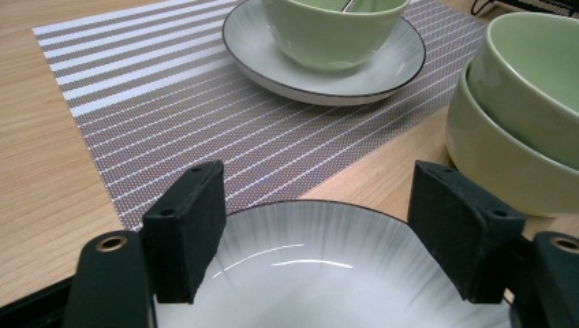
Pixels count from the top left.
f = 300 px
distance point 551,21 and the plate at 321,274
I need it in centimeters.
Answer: 21.7 cm
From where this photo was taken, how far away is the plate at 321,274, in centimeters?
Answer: 15.1 cm
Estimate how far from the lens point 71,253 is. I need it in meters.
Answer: 0.160 m
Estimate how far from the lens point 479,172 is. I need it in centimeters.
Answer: 17.7 cm
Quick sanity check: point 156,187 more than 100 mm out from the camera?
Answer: Yes
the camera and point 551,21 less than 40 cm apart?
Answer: Yes
